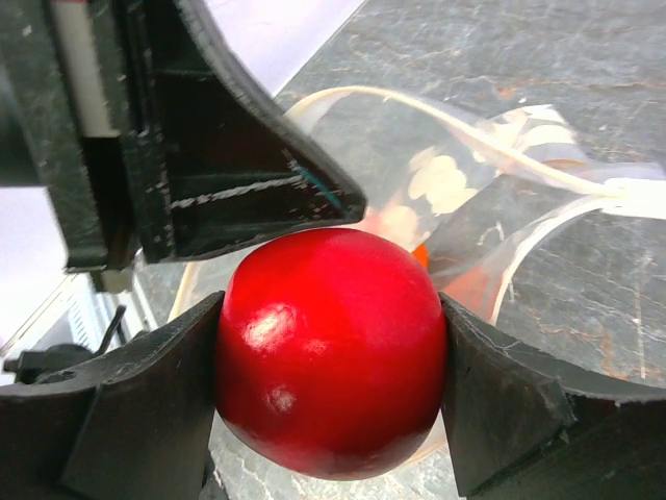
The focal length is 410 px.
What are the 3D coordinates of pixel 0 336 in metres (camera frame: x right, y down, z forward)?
(-0.509, 0.131, 0.615)

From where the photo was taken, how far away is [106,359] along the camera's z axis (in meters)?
0.086

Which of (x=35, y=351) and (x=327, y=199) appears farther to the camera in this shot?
(x=35, y=351)

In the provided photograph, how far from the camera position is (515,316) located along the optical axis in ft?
0.981

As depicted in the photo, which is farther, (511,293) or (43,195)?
(43,195)

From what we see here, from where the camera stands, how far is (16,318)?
0.617 metres

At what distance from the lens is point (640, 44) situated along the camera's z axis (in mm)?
331

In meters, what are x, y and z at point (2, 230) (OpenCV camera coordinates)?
(-0.438, -0.027, 0.532)

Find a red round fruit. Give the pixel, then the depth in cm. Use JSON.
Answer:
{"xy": [331, 349], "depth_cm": 10.1}

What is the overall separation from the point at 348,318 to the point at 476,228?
0.263 meters

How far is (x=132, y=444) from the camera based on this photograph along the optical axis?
0.075 m

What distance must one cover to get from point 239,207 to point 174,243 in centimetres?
2.4

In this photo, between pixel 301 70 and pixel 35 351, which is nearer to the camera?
pixel 35 351

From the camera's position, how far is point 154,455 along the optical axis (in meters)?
0.084

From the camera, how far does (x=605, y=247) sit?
288 mm

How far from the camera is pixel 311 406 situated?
0.328 feet

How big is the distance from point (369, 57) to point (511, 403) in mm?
479

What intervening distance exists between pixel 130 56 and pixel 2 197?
55.9cm
